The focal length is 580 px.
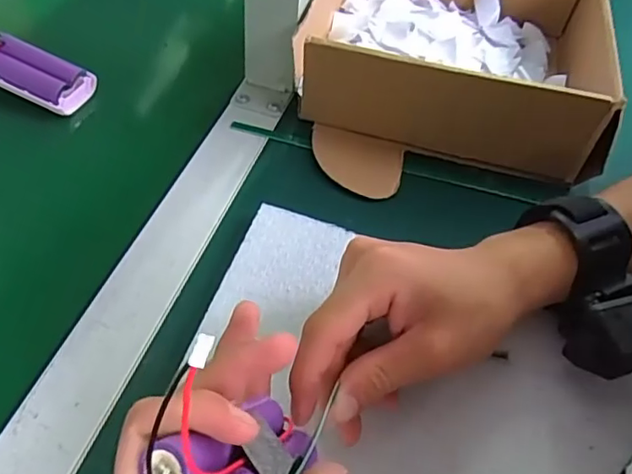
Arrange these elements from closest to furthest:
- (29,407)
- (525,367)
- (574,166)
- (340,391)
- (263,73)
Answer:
(340,391) → (29,407) → (525,367) → (574,166) → (263,73)

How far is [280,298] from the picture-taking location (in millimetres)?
319

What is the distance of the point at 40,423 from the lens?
0.906 ft

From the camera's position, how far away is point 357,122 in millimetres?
410

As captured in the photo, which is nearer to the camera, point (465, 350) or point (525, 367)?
point (465, 350)

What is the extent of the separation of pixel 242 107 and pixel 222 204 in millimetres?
96

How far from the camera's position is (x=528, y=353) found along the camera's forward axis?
314 millimetres

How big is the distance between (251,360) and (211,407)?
0.073ft

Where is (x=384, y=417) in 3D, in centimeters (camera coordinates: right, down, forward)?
(3.3, 8.6, 27.9)

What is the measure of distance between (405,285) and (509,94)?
0.581 feet

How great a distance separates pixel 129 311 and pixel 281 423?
129mm

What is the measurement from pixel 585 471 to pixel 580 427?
0.02 meters

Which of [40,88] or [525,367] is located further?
[40,88]

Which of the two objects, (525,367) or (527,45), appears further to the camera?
(527,45)

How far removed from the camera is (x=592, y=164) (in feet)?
1.28

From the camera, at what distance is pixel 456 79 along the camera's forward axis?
35.9cm

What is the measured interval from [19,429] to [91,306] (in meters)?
0.07

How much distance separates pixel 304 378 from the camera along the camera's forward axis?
245 millimetres

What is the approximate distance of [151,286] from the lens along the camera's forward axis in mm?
327

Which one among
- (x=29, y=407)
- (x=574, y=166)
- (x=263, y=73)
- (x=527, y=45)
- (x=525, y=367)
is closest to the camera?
(x=29, y=407)

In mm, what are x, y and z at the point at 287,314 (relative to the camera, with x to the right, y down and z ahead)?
(-15, 42, 313)

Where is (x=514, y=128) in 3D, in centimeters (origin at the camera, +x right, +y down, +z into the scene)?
(13.1, -7.2, 38.2)

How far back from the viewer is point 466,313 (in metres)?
0.26
